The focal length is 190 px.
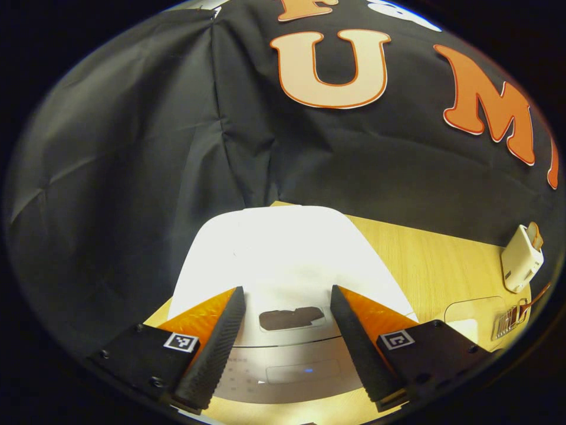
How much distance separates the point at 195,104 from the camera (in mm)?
373

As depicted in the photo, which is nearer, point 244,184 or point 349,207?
point 349,207

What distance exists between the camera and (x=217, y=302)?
128mm

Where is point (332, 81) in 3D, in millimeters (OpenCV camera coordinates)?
(73, -223, 211)

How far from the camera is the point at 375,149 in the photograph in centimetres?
23.7

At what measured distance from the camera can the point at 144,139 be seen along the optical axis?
327 millimetres

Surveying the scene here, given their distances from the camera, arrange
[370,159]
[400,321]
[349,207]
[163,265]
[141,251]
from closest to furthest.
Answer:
1. [400,321]
2. [370,159]
3. [349,207]
4. [141,251]
5. [163,265]

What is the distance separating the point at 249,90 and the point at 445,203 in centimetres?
45.0

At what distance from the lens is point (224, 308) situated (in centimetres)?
12.0

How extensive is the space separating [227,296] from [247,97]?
427 mm

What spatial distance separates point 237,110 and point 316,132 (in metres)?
0.23

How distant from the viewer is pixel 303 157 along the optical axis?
317 millimetres

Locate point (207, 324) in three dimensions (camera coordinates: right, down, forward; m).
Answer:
(-0.048, 0.080, 0.092)

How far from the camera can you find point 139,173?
13.67 inches

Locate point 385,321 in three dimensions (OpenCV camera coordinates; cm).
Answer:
(6.4, 7.7, 8.7)

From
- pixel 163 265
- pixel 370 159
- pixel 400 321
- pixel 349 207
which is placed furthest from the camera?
pixel 163 265

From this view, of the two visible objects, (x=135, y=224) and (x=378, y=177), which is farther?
(x=135, y=224)

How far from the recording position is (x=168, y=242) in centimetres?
45.7

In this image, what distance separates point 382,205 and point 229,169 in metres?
0.37

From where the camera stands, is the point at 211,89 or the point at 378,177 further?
the point at 211,89

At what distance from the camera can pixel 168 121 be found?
35.6 cm

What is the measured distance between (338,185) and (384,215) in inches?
3.76

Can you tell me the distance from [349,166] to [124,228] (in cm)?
51.6
